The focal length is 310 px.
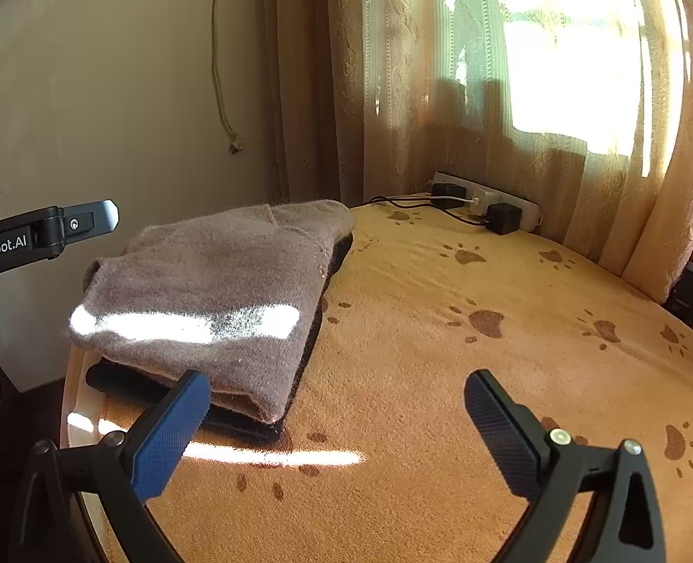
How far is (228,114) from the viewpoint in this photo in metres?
0.79

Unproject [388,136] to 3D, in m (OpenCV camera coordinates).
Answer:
(0.090, -0.307, 0.590)

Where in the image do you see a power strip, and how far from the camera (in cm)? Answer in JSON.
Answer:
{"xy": [487, 201], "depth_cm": 48.7}

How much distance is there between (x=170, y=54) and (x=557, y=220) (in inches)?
41.10

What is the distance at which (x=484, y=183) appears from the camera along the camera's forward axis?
0.54m

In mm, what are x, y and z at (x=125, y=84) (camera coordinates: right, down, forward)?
(-618, -557, 546)

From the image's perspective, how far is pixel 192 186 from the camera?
830 mm

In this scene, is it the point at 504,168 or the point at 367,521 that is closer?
the point at 367,521

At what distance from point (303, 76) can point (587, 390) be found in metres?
0.85

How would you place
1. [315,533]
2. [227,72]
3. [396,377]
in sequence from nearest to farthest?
[315,533] < [396,377] < [227,72]

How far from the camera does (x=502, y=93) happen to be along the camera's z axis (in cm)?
41.1

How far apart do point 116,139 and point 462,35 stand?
2.974 feet

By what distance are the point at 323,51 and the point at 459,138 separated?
0.41 meters

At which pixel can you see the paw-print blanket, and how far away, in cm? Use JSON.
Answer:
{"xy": [443, 367], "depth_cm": 23.7}

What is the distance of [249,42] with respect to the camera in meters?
0.69

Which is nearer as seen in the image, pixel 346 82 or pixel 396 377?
pixel 396 377

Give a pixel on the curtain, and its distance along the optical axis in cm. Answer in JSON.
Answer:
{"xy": [393, 69], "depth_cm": 49.1}

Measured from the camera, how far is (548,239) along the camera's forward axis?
1.477 feet

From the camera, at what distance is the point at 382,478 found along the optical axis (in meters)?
0.16

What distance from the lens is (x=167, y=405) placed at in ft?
0.27
